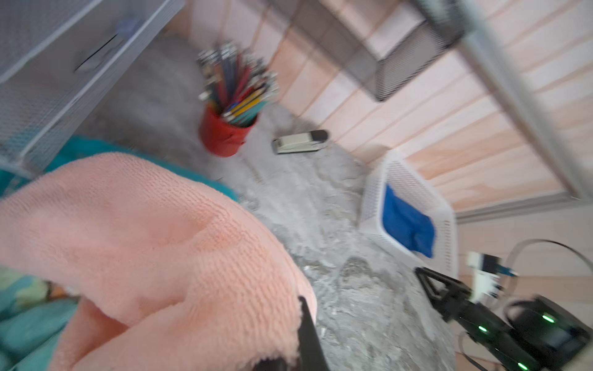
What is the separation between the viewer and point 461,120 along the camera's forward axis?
521mm

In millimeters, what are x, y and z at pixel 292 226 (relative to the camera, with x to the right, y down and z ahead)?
(3, 80, 494)

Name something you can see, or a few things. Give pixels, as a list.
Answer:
- pink towel (144, 240)

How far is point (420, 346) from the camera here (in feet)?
1.978

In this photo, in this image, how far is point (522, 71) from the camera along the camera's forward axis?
16.07 inches

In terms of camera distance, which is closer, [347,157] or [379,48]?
[379,48]

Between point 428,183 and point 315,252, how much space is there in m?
0.467

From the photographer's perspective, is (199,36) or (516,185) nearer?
(199,36)

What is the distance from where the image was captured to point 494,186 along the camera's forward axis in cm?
69.0

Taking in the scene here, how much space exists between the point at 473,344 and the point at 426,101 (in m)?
0.761

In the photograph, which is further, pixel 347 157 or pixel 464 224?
pixel 464 224

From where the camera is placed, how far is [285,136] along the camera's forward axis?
1.676 feet

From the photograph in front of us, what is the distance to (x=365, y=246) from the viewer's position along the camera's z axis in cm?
60.0

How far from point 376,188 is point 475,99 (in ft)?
0.928

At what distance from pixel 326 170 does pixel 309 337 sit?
55.0 centimetres

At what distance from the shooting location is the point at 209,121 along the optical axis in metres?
0.369

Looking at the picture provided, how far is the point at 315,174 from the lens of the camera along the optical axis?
1.890 ft

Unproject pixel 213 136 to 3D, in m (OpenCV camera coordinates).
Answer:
(-0.146, -0.095, 0.391)
